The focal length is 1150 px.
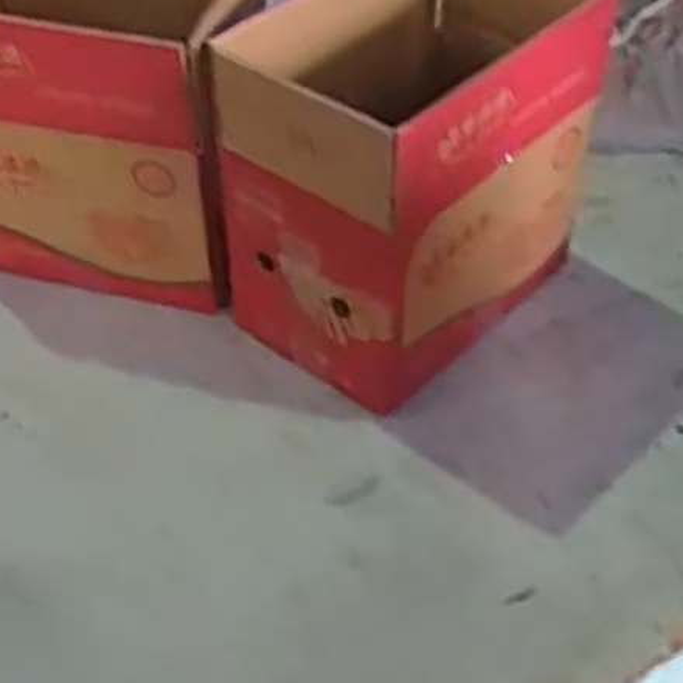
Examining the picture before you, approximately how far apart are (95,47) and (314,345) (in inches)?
11.59

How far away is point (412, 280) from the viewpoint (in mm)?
849

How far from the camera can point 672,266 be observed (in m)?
1.08

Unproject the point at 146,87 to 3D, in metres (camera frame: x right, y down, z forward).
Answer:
(-0.142, -0.184, 0.845)

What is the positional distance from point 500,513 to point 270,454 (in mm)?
186

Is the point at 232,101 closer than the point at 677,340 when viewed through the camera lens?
Yes

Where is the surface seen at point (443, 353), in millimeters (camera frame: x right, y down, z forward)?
(84, 10, 957)

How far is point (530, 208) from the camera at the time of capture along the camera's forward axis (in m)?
0.95

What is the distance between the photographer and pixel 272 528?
876 mm

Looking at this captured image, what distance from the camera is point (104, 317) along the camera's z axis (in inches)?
41.72

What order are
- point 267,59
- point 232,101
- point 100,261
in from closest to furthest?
point 232,101, point 267,59, point 100,261

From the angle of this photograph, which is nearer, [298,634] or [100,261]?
[298,634]

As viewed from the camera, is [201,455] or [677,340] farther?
[677,340]

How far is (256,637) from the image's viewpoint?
83.0cm

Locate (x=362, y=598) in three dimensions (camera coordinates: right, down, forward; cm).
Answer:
(1.6, 19.1, 84.6)

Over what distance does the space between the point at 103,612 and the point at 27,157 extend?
373 millimetres

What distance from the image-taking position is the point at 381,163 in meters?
0.76

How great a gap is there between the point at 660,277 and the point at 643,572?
329 mm

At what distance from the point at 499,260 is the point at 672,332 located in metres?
0.18

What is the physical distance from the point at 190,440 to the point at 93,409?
0.283 ft

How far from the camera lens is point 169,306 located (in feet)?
3.40

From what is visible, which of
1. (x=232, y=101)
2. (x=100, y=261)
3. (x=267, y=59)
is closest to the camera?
(x=232, y=101)

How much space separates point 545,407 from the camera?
37.39 inches
